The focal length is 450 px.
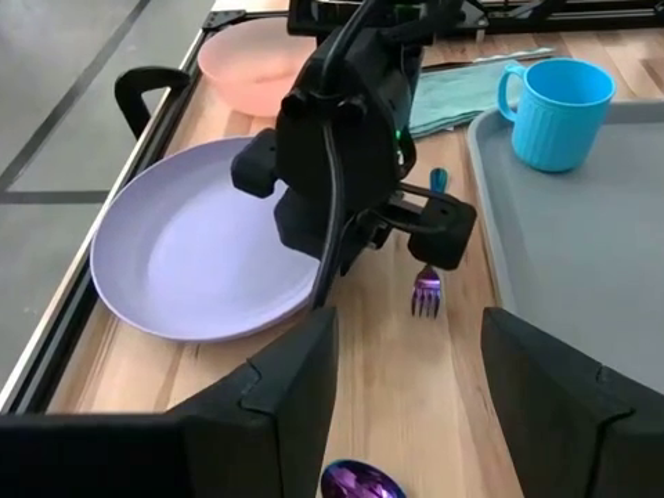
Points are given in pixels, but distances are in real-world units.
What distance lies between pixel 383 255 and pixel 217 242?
6.56 inches

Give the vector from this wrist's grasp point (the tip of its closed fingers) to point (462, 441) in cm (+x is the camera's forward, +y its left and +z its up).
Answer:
(20.1, -7.2, -11.7)

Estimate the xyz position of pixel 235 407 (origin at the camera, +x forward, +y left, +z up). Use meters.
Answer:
(0.062, 0.013, -0.022)

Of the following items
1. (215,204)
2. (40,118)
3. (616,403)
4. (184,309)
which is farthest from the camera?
(40,118)

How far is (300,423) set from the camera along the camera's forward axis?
0.238 ft

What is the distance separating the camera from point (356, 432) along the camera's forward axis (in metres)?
0.324

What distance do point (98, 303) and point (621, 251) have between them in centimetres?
48.6

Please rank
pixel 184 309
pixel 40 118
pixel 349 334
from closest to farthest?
1. pixel 349 334
2. pixel 184 309
3. pixel 40 118

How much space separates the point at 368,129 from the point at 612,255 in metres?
0.299

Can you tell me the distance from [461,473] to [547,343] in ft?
0.851

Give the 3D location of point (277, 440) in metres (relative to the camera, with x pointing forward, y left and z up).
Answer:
(0.061, 0.007, -0.026)

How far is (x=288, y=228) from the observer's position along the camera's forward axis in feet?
0.981

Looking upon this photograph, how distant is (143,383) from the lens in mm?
372

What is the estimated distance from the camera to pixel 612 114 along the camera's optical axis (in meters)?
0.505

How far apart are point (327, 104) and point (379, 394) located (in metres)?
0.222

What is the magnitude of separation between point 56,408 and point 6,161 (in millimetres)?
2159

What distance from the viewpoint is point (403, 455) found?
30.9 cm

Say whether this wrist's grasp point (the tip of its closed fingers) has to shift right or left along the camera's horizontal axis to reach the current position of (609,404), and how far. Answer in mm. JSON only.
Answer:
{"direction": "right", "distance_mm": 17}

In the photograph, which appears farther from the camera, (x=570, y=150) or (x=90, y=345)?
(x=570, y=150)

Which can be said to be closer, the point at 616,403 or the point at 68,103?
the point at 616,403

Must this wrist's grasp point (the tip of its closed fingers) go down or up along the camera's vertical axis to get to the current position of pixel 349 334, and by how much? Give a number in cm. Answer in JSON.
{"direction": "down", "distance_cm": 5.1}

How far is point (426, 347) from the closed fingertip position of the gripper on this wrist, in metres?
0.265

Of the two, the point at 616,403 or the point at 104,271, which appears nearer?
the point at 616,403

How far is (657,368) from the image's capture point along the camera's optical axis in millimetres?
317

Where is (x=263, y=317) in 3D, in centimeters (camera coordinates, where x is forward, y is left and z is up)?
(37.2, 5.5, -5.6)

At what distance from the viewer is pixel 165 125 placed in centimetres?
58.9

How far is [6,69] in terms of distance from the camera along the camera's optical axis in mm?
2698
